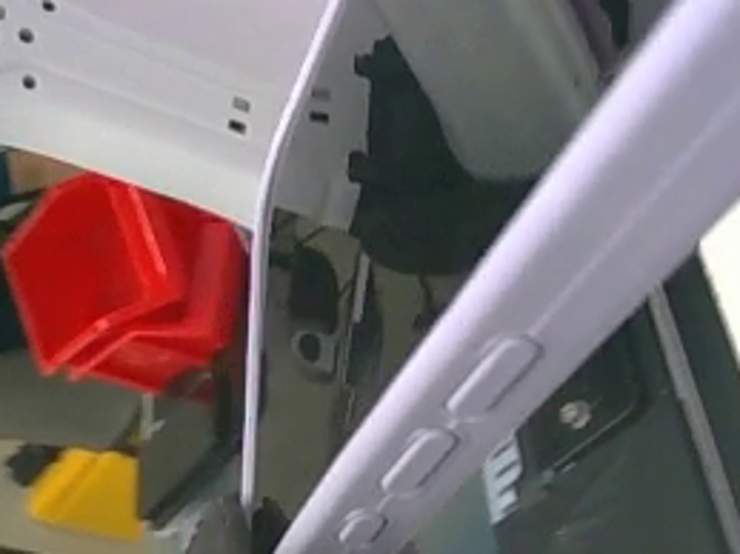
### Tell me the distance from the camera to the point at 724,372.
0.492 meters

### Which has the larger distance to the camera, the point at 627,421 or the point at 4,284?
the point at 4,284

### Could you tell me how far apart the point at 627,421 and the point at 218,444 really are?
0.409 meters

